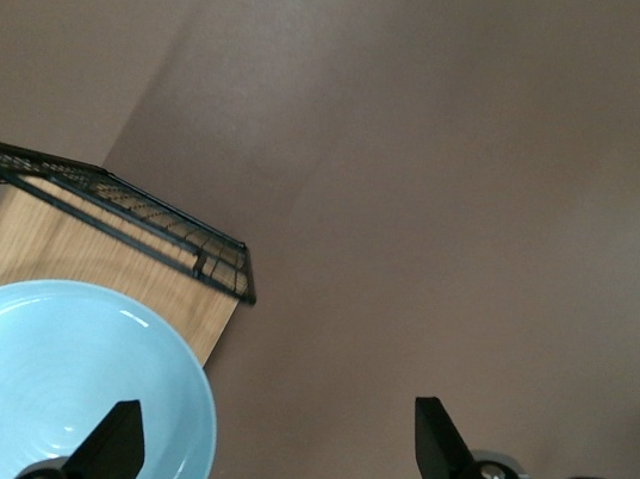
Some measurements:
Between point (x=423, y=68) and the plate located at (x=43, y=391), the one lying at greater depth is point (x=423, y=68).
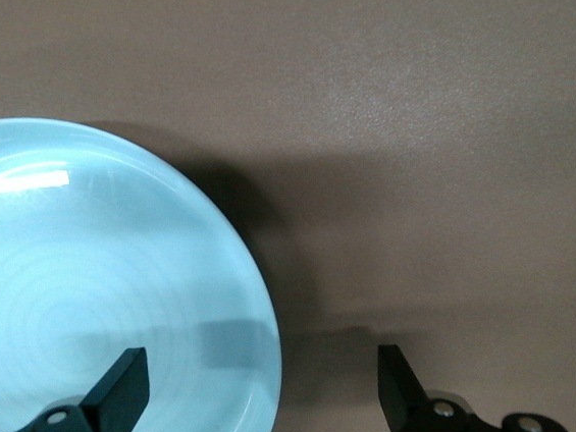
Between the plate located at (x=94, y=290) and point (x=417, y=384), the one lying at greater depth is the plate located at (x=94, y=290).
